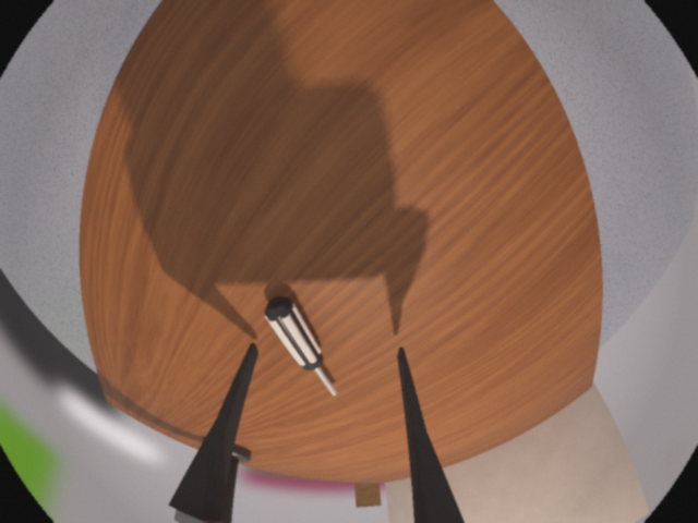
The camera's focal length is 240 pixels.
Going straight from the screwdriver near column 296, row 336 to the spot at column 340, row 439 covers two hundred thirty-five millimetres.
The distance between the camera and the spot at column 329, row 287 comes out to one hundred nineteen millimetres.
The distance between the lens and the screwdriver near column 296, row 336 is one hundred sixteen millimetres.
The spot at column 494, row 298 is at a depth of one hundred thirty millimetres.
